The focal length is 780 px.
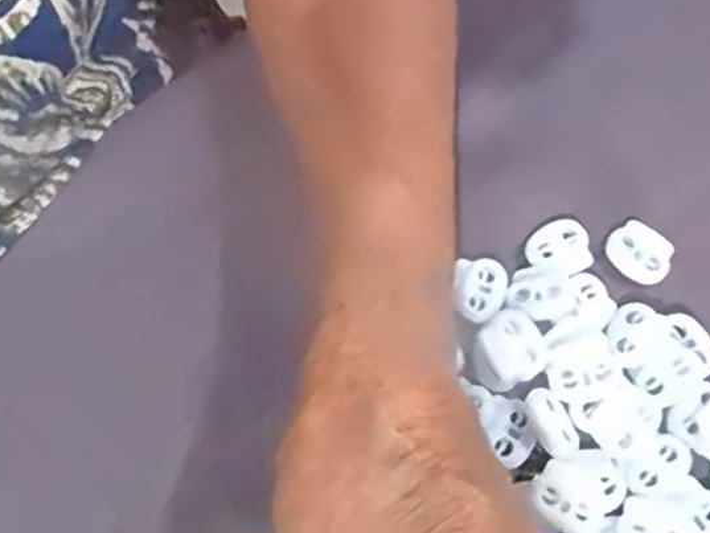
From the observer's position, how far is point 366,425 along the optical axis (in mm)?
183

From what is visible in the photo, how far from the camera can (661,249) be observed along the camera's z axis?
264 millimetres

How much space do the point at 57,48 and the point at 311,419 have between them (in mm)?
127

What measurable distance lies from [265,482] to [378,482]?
0.073 metres

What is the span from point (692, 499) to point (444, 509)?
4.13 inches

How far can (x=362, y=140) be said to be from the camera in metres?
0.222

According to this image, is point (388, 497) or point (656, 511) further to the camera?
point (656, 511)

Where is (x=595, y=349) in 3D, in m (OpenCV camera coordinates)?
(0.076, 0.026, 0.246)

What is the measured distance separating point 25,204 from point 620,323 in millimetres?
199

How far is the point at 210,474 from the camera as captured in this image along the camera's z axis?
0.243 m

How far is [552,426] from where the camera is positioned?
242 mm

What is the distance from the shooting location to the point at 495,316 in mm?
251

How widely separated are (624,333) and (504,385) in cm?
4.4

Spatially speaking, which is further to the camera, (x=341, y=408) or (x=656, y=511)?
(x=656, y=511)

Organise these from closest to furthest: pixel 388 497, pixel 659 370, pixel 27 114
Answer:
pixel 388 497 → pixel 27 114 → pixel 659 370

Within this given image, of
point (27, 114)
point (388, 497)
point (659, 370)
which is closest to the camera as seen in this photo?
point (388, 497)

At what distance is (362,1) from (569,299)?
115 mm

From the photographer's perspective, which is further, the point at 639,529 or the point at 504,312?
the point at 504,312

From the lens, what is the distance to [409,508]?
175mm

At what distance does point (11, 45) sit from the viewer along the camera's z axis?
0.203m

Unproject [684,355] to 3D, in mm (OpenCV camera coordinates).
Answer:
(105, 28, 249)

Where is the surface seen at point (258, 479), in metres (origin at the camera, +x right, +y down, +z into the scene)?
(-0.029, 0.065, 0.241)

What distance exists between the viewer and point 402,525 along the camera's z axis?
0.174m
